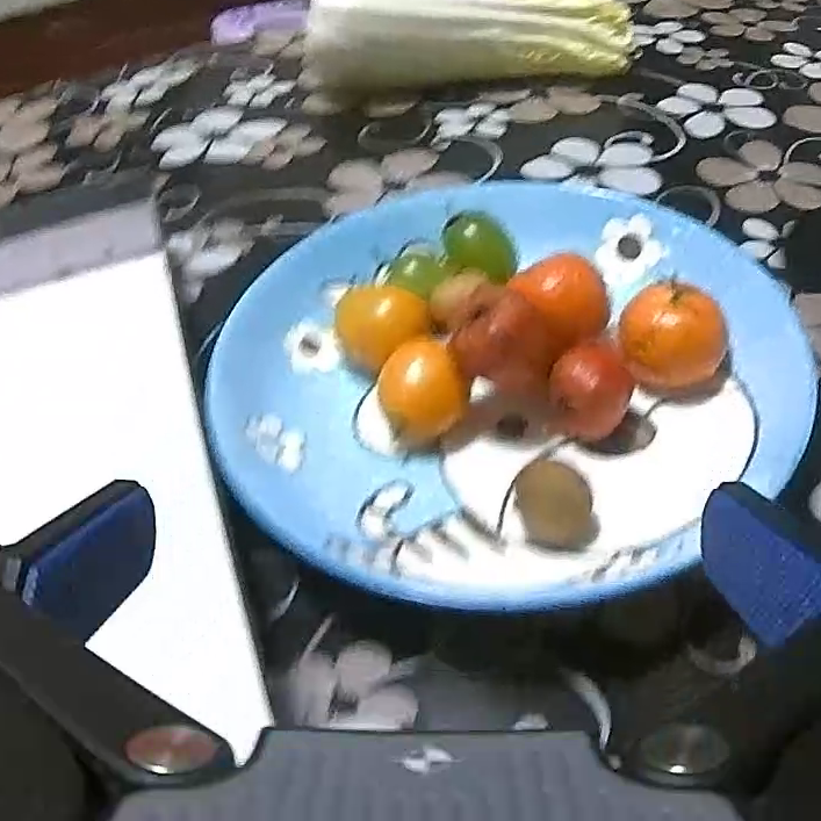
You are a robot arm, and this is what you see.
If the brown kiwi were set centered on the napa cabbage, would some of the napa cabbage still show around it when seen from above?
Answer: Yes
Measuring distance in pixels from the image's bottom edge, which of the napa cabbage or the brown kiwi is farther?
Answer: The napa cabbage
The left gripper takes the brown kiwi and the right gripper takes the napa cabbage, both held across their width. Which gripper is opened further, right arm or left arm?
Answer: Right arm
